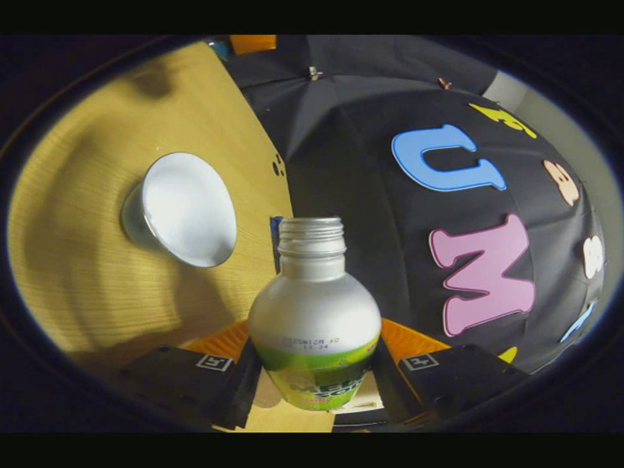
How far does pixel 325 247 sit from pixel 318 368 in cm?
6.4

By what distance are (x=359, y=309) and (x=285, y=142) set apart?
0.727 metres

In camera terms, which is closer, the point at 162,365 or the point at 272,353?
the point at 162,365

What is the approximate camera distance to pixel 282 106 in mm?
628

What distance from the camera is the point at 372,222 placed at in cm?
59.8

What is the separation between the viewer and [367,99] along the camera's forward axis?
0.633m

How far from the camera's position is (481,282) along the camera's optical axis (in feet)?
1.349

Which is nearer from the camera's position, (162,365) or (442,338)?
(162,365)

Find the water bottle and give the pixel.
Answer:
[314,312]

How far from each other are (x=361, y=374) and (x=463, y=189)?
64.5 cm

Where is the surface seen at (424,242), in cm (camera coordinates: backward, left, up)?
(-51.7, -30.0, -1.9)

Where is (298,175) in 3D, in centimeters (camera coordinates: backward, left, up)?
(-70.3, 4.4, 22.9)

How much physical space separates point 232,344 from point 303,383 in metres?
0.045

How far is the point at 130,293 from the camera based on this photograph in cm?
7.8

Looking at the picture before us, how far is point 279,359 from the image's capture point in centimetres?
8.3

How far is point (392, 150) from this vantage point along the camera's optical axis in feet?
2.014

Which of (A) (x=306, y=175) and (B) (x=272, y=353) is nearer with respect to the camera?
(B) (x=272, y=353)

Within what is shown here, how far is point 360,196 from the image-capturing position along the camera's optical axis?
63.6 cm
